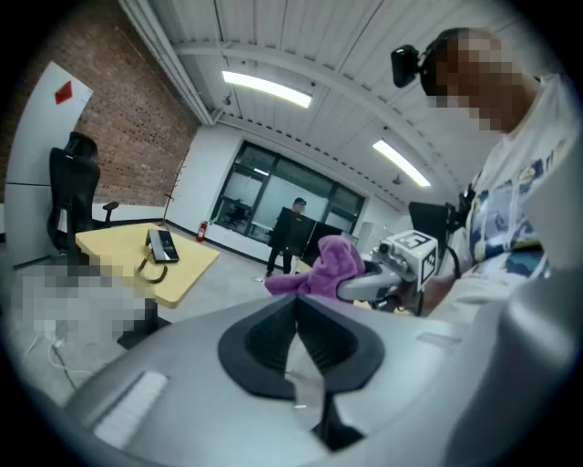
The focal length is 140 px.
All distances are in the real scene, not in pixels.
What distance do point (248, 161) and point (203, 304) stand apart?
303.2 cm

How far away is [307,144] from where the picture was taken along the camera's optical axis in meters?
2.722

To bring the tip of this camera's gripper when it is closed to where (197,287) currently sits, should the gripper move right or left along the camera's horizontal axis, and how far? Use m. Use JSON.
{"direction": "left", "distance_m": 1.112}

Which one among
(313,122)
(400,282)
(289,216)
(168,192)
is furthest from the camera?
(168,192)

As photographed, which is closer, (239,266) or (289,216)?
(289,216)

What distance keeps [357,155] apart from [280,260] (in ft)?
9.063

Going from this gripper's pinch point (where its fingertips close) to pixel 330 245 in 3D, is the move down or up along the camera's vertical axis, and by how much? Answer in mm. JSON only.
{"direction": "up", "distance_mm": 32}

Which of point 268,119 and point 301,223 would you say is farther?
point 268,119

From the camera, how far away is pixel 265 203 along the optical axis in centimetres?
316.5

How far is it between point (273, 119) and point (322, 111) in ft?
3.423

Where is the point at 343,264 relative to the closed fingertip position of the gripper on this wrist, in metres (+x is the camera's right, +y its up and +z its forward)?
(0.059, 0.008, 0.061)

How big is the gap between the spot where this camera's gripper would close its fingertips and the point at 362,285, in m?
0.096

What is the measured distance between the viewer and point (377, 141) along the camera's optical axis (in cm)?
138.6

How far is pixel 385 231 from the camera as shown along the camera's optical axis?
9.511ft

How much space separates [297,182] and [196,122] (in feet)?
9.115

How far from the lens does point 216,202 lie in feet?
9.648

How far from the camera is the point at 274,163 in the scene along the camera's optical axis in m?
3.105

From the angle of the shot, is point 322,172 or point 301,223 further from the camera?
point 322,172

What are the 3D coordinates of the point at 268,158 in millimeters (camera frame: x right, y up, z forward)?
(-585, 1735, 3093)

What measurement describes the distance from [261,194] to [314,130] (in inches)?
69.59

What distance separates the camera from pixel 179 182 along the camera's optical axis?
248.7cm

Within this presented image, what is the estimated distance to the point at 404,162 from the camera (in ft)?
4.762

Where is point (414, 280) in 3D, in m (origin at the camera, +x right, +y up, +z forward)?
(0.175, -0.073, 0.153)

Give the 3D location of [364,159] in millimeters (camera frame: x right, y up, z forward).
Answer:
(1418, 1383, 2342)

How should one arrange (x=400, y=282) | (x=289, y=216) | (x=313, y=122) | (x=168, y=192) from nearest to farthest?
(x=400, y=282), (x=289, y=216), (x=313, y=122), (x=168, y=192)

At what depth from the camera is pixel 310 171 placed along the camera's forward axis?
129.04 inches

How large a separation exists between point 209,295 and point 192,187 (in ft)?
7.921
